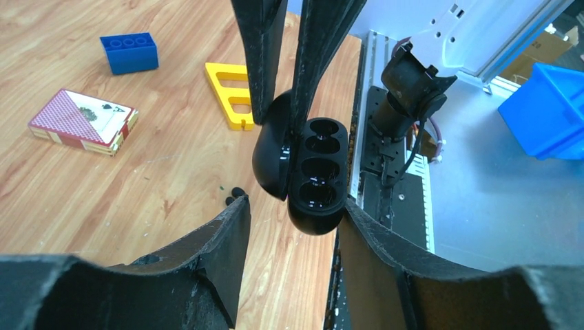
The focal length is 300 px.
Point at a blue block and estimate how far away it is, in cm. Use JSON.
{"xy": [129, 52], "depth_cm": 40.4}
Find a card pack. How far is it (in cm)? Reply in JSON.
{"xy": [82, 120], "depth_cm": 34.8}
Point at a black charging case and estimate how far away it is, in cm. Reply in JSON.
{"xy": [313, 172], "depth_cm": 13.0}
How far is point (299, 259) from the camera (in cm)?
35.0
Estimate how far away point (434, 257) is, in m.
0.082
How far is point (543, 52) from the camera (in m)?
1.535
